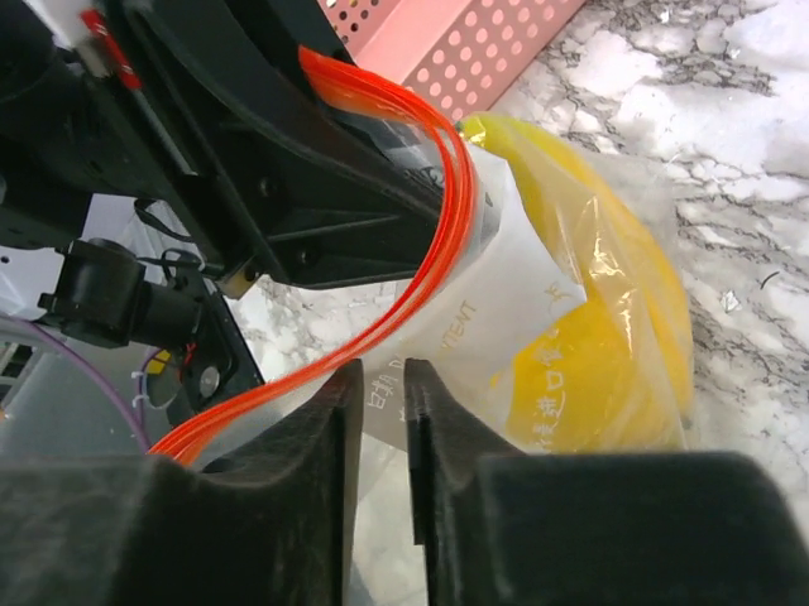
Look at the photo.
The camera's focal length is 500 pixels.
distance, fingertips to the red strip located at (96, 22): 115 mm
